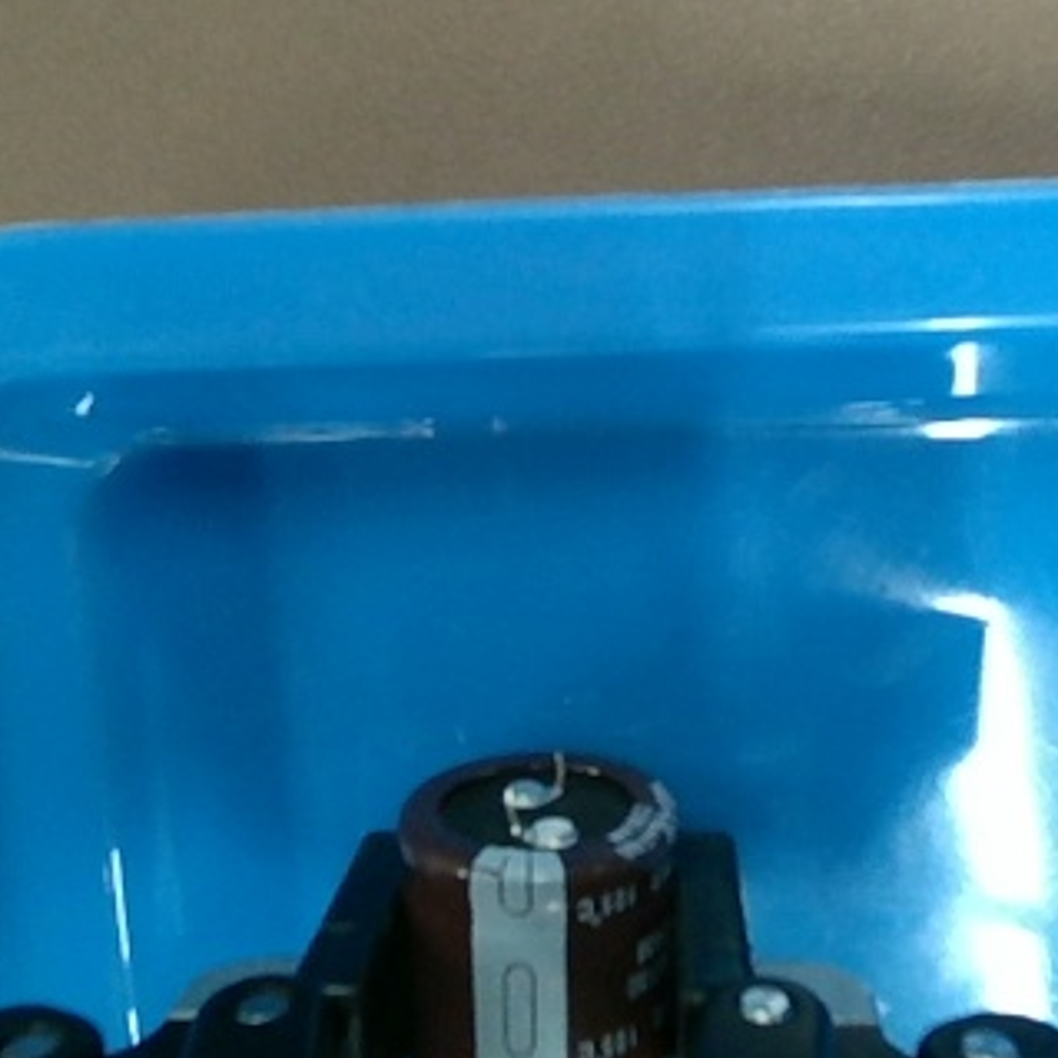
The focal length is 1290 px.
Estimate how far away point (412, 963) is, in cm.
13.2
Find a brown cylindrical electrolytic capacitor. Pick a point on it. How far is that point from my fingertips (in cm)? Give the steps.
Where the fingertips would meet: at (543, 958), depth ≈ 16.4 cm
Brown cylindrical electrolytic capacitor: at (535, 854), depth ≈ 12.5 cm
Ahead = object depth - fingertip depth = 12.5 - 16.4 = -3.9 cm
Right of the fingertips ≈ 0.2 cm
Down from the fingertips ≈ -2.5 cm
Total distance = sqrt(ahead^2 + right^2 + down^2) = sqrt((-3.9)^2 + 0.2^2 + (-2.5)^2) = 4.6 cm
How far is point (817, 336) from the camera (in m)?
0.12
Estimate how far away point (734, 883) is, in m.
0.15
